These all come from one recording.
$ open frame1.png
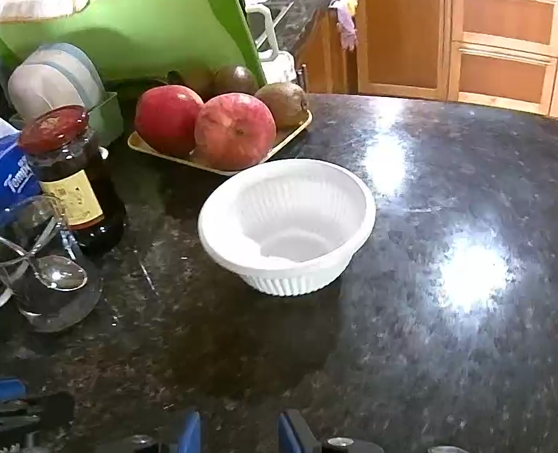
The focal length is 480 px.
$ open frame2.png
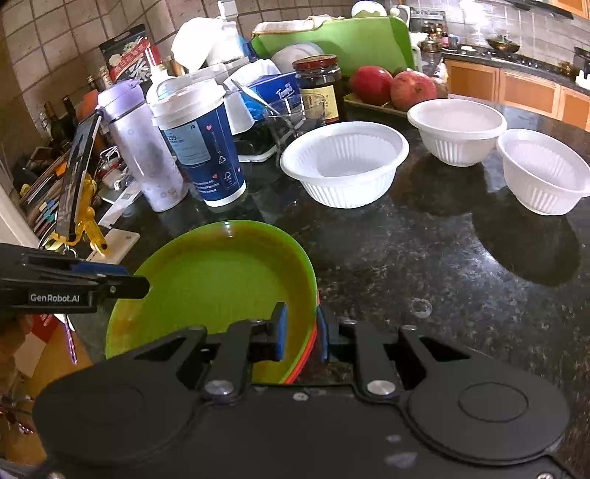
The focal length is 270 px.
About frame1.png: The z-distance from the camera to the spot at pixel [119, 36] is 61.1 centimetres.
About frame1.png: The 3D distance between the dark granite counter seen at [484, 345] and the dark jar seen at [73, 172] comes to 35.8 centimetres.
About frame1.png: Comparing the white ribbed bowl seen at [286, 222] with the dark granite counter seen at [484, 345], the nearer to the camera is the dark granite counter.
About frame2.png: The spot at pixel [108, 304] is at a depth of 25.8 centimetres.
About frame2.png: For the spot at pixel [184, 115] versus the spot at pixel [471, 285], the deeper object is the spot at pixel [184, 115].
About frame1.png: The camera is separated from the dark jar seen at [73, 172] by 38.3 centimetres.
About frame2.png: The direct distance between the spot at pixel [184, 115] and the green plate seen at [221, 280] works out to 17.1 centimetres.
